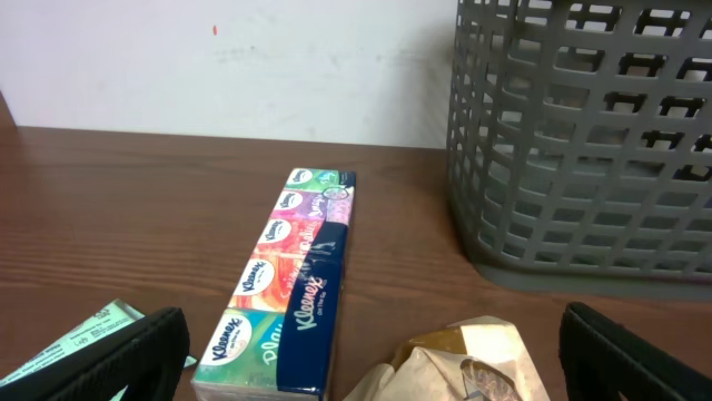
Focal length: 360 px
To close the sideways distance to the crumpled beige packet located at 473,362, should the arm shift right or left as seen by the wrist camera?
right

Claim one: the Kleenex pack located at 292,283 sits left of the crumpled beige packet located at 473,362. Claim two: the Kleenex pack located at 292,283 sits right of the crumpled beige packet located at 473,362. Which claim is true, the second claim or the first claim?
the first claim

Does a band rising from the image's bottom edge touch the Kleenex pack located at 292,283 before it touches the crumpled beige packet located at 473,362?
no

